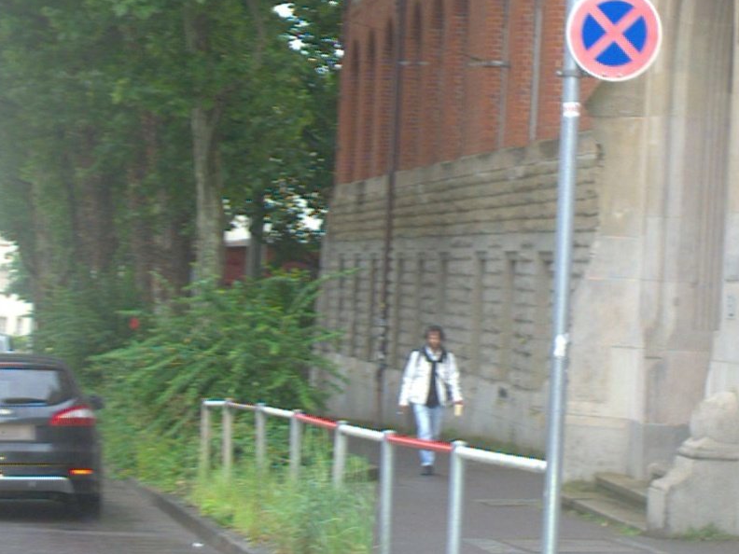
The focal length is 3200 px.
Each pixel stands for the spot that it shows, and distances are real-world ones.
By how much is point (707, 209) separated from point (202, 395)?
31.5ft

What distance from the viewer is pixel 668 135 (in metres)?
28.5

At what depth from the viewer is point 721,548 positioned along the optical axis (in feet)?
76.1

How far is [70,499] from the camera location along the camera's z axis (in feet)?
93.2

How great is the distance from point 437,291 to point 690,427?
2496 cm

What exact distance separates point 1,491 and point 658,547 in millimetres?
7430

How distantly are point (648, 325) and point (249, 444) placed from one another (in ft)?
12.8

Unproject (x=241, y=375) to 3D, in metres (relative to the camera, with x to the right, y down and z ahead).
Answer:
(-1.44, 1.10, 35.89)

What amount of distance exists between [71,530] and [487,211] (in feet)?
70.9

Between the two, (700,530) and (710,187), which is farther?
(710,187)

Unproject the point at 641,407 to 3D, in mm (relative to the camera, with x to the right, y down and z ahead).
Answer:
(2417, 1147, 28529)

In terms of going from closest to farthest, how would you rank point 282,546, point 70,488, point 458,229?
point 282,546
point 70,488
point 458,229

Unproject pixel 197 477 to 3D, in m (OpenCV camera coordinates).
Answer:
(-1.79, 2.07, 33.27)

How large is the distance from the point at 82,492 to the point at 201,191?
22.6m

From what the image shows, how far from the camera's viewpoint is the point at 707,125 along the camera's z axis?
27.9 meters

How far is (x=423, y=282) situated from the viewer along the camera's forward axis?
5550cm

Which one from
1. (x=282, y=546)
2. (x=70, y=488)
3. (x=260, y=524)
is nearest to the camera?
(x=282, y=546)

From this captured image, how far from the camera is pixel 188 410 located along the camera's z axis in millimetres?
36361

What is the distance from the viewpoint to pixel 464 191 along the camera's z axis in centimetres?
5031

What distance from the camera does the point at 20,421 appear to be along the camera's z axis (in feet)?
90.9

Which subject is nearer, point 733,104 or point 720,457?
point 720,457

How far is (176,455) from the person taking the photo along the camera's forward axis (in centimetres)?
3378
